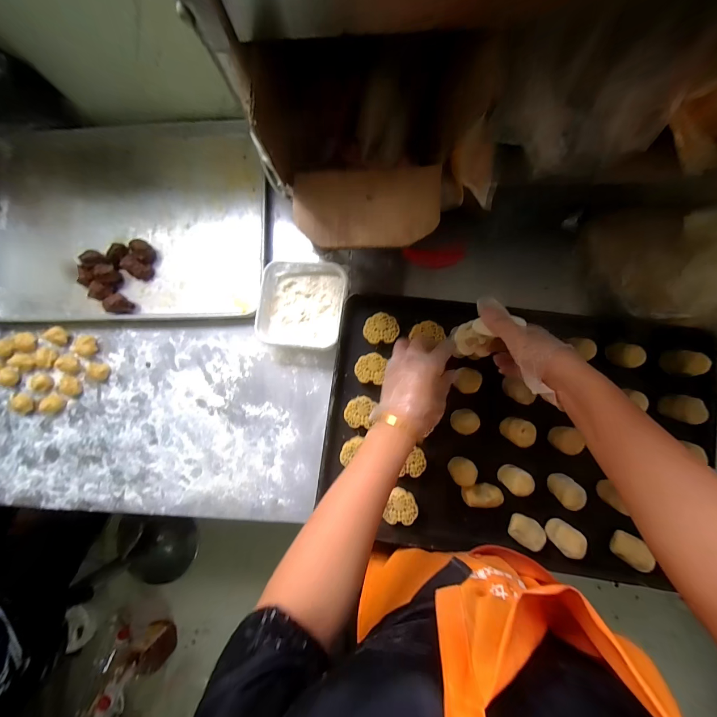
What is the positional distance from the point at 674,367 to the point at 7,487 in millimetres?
1238

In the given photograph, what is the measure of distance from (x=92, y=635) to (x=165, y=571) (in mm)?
378

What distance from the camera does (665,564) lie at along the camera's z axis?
28.9cm

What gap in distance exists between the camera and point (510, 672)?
8.70 inches

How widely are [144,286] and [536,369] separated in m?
0.725

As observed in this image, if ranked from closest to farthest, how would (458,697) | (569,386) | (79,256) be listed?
(458,697) < (569,386) < (79,256)

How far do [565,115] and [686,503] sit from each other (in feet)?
1.219

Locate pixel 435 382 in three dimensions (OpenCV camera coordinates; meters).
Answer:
(0.100, 0.031, 0.418)

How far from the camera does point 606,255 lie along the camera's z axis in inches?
21.92

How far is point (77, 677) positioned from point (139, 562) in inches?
22.52

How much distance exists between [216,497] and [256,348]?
29.8 centimetres

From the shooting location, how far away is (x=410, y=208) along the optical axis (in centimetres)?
31.2

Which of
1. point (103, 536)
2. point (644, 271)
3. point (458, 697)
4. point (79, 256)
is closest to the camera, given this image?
point (458, 697)

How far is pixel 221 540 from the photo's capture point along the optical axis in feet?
4.871

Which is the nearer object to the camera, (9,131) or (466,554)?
(466,554)

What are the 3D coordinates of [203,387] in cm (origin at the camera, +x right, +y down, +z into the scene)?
(-30.9, 5.8, 64.7)

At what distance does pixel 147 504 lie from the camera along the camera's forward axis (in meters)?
0.634

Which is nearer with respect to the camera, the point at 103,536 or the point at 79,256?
the point at 79,256

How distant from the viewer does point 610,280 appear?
0.554 m

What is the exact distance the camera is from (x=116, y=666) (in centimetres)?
129.3

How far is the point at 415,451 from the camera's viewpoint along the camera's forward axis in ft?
1.765

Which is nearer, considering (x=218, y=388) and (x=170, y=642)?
(x=218, y=388)

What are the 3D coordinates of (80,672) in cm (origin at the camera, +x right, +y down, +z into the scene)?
(-119.1, 134.4, 139.0)
